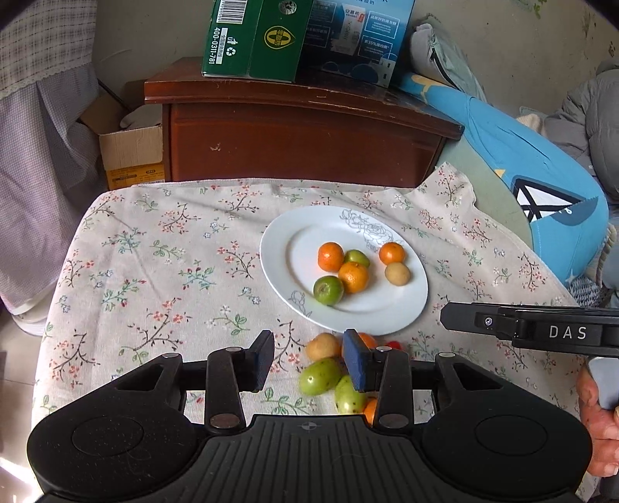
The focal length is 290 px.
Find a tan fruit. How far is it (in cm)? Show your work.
Position in the image: (397, 274)
Endpoints: (388, 264), (407, 283)
Apparent size = √((407 − 388)² + (283 − 264)²) = 27 px
Real size ≈ 3.2 cm
Distance = focal length × real size / apparent size = 290 × 3.2 / 27 = 34.4 cm
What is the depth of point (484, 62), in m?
0.660
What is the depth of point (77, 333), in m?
0.198
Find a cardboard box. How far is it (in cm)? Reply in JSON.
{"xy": [131, 154], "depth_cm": 41.1}
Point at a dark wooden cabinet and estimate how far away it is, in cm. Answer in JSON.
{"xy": [302, 135], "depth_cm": 37.4}
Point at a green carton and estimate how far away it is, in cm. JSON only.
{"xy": [252, 39], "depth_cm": 24.9}
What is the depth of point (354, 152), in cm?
41.6
